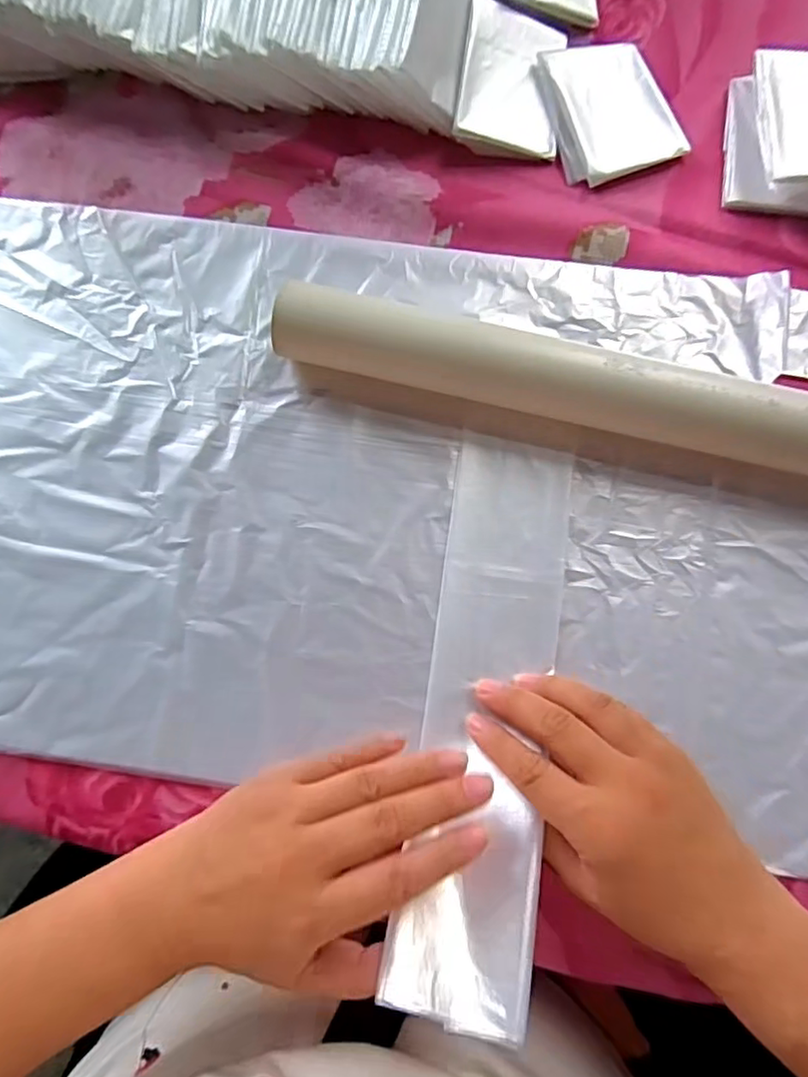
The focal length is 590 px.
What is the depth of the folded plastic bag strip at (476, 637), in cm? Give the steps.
Opposite edges: (521, 444), (450, 1030)
Actual size ~ 28.5 cm
Size in the image = sqrt((521 - 450)**2 + (1030 - 444)**2) = 590 px
Distance = focal length * actual size / size in the image = 590 * 28.5 / 590 = 28.5 cm
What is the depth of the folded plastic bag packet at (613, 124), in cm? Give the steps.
Opposite edges: (584, 46), (624, 177)
Actual size ~ 8.1 cm
Size in the image = sqrt((624 - 584)**2 + (177 - 46)**2) = 137 px
Distance = focal length * actual size / size in the image = 590 * 8.1 / 137 = 34.9 cm
